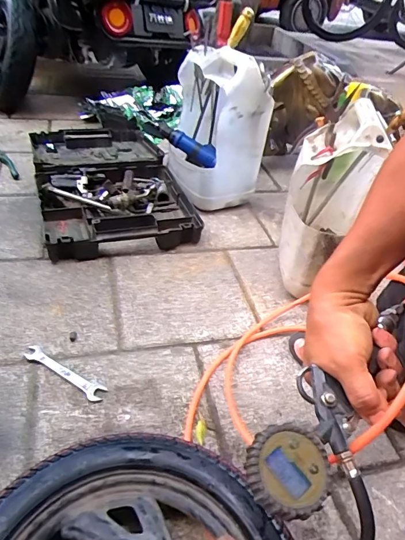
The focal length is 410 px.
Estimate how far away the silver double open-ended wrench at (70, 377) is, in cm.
60.3
